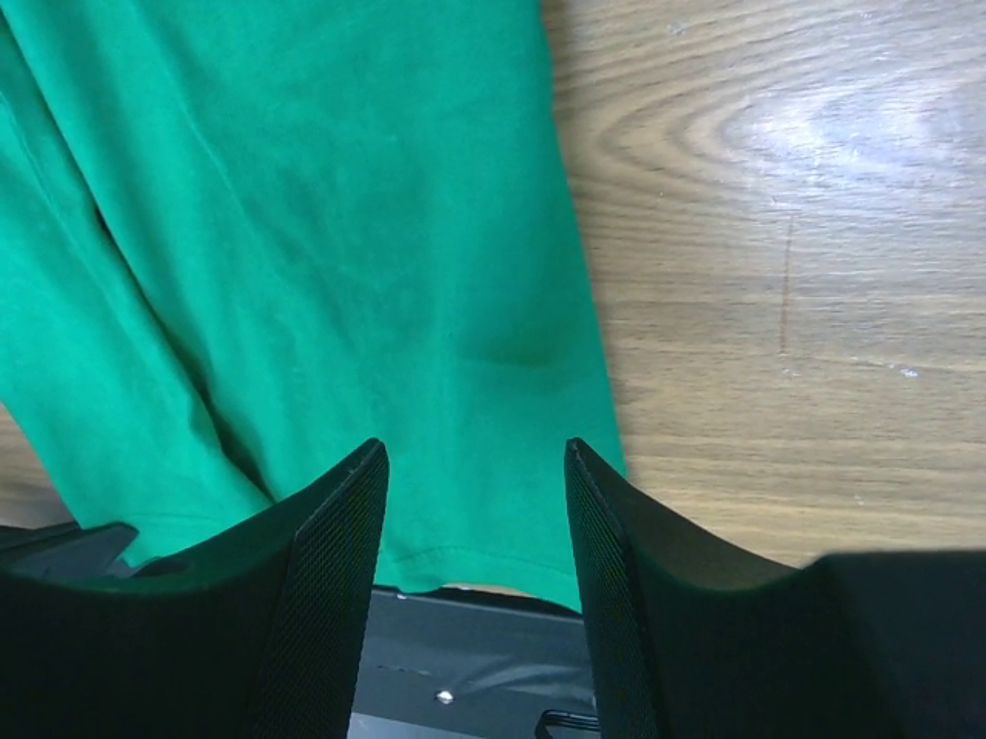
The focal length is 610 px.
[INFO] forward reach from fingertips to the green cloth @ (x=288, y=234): 67 mm.
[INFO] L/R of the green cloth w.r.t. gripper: Left.
